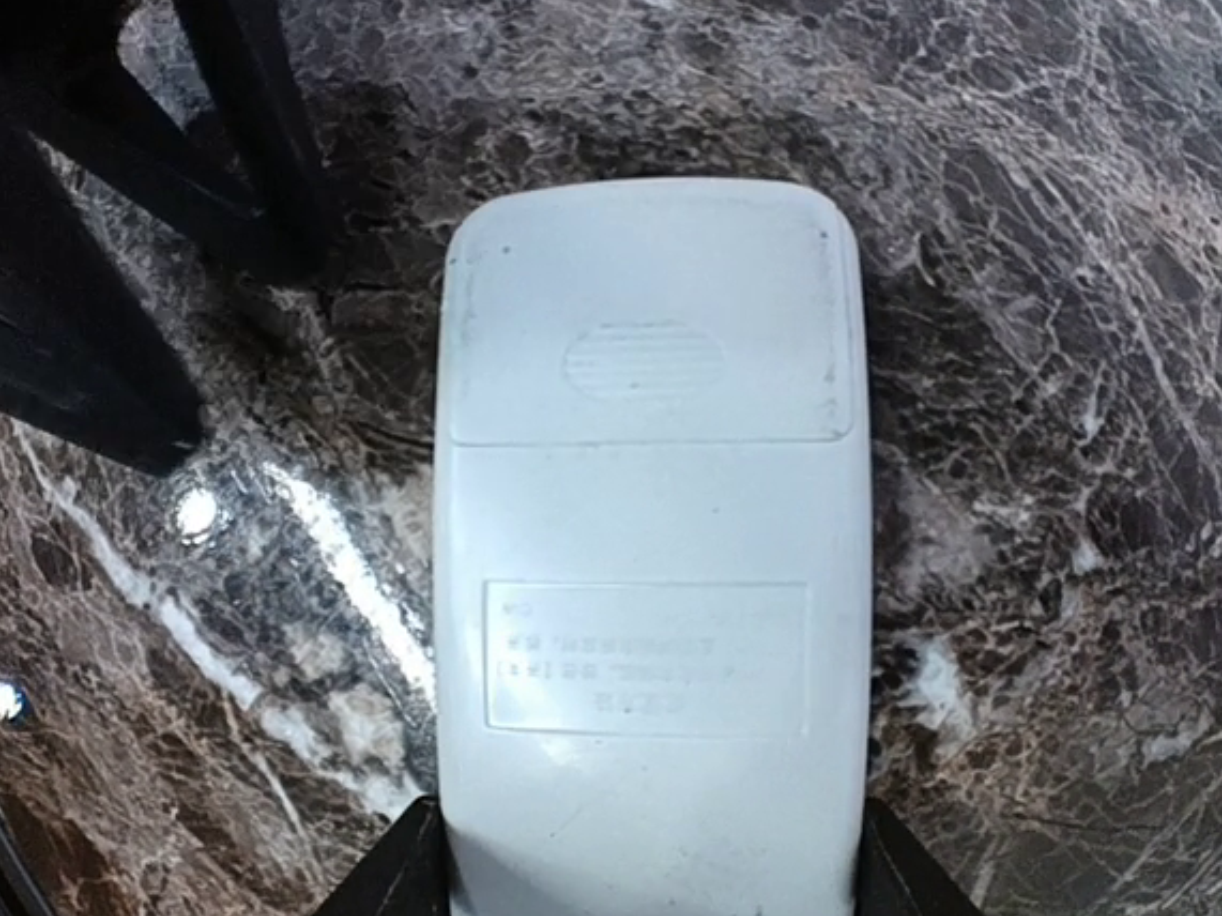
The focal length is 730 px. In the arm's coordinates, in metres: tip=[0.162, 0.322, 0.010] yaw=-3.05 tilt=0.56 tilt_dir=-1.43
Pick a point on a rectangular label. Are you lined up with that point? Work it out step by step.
Rectangular label: at (649, 653)
Going straight down, the gripper lands at: (650, 838)
Gap right in the picture ≈ 0.001 m
Gap up in the picture ≈ 0.029 m
Picture right, in the arm's axes = (cos(yaw), sin(yaw)) = (cos(-3.05), sin(-3.05)) = (-0.996, -0.091)
Picture up, in the arm's axes = (-sin(yaw), cos(yaw)) = (0.091, -0.996)
Move = gap right × picture right + gap up × picture up = 0.001 × (-0.996, -0.091) + 0.029 × (0.091, -0.996) = (0.002, -0.029) m
Goal = tip + move = (0.162, 0.322) + (0.002, -0.029) = (0.164, 0.293) m
Distance to move = √(0.002² + (-0.029)²) = 0.029 m
Lined up (within 0.02 m)? 0.029 ≥ 0.02, so no
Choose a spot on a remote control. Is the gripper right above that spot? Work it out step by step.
Remote control: at (651, 596)
Going straight down, the gripper lands at: (650, 838)
Gap right in the picture ≈ 0.000 m
Gap up in the picture ≈ 0.036 m
Picture right, in the arm's axes = (cos(yaw), sin(yaw)) = (cos(-3.05), sin(-3.05)) = (-0.996, -0.091)
Picture up, in the arm's axes = (-sin(yaw), cos(yaw)) = (0.091, -0.996)
Move = gap right × picture right + gap up × picture up = 0.000 × (-0.996, -0.091) + 0.036 × (0.091, -0.996) = (0.003, -0.036) m
Goal = tip + move = (0.162, 0.322) + (0.003, -0.036) = (0.165, 0.286) m
Distance to move = √(0.003² + (-0.036)²) = 0.036 m
Lined up (within 0.02 m)? 0.036 ≥ 0.02, so no
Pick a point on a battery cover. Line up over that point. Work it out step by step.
Battery cover: at (651, 315)
Going straight down, the gripper lands at: (650, 838)
Gap right in the picture ≈ 0.001 m
Gap up in the picture ≈ 0.068 m
Picture right, in the arm's axes = (cos(yaw), sin(yaw)) = (cos(-3.05), sin(-3.05)) = (-0.996, -0.091)
Picture up, in the arm's axes = (-sin(yaw), cos(yaw)) = (0.091, -0.996)
Move = gap right × picture right + gap up × picture up = 0.001 × (-0.996, -0.091) + 0.068 × (0.091, -0.996) = (0.005, -0.068) m
Goal = tip + move = (0.162, 0.322) + (0.005, -0.068) = (0.167, 0.254) m
Distance to move = √(0.005² + (-0.068)²) = 0.068 m
Lined up to begin with (within 0.02 m)? 0.068 ≥ 0.02, so no
